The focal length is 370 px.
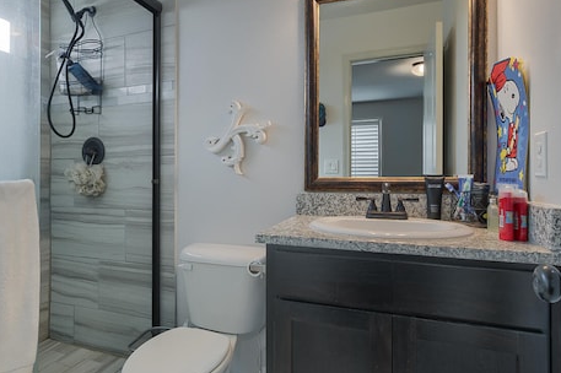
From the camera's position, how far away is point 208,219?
1852mm

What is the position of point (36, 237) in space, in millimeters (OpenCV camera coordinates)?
(-720, 150, 1017)

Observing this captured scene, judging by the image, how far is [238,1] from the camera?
5.79ft

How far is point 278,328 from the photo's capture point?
1248 millimetres

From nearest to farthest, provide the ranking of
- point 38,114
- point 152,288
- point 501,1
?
1. point 38,114
2. point 501,1
3. point 152,288

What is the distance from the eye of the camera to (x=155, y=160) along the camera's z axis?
192 centimetres

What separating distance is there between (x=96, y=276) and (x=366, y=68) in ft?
6.05

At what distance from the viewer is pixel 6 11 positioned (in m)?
1.00

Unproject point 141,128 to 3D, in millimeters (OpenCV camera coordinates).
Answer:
(-768, -322, 1943)

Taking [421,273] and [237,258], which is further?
[237,258]

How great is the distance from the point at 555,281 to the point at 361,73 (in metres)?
1.18

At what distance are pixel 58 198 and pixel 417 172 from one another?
6.57 feet

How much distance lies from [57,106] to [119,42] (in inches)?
21.8

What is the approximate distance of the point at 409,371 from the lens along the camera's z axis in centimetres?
113

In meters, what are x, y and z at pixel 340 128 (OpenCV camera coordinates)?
(0.26, -0.26, 1.67)

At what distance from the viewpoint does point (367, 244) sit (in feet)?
3.76

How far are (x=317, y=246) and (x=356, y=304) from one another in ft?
0.68

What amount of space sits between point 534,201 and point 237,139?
1.15 meters

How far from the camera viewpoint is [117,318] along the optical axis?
79.8 inches

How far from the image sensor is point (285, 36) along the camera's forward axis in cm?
171

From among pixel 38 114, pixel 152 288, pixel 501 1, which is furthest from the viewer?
pixel 152 288

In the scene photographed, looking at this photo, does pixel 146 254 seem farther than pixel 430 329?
Yes

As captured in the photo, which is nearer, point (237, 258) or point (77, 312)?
point (237, 258)
